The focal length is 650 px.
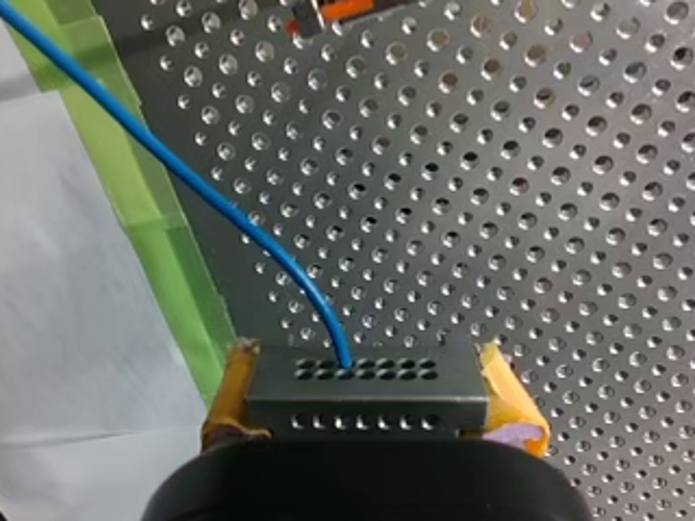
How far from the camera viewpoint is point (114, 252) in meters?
0.395

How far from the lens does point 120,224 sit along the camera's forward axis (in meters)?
0.381

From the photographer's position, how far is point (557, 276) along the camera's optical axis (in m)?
0.352

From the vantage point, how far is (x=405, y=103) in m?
0.321

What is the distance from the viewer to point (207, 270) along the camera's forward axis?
386 mm

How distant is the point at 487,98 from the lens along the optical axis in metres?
0.314

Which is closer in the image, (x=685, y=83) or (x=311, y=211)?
(x=685, y=83)

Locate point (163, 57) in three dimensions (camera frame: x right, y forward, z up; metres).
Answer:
(-0.091, 0.330, 0.101)

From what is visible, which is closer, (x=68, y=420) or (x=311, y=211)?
(x=311, y=211)

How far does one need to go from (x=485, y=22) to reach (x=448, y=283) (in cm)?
13.7

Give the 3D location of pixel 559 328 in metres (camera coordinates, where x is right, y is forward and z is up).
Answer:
(0.120, 0.368, -0.039)

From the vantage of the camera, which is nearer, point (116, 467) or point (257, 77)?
point (257, 77)

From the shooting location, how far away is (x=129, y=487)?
19.90 inches

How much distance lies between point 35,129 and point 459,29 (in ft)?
0.760

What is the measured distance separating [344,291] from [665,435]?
0.213 metres

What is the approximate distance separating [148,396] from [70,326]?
7.0 cm

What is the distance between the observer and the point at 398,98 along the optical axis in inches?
12.60

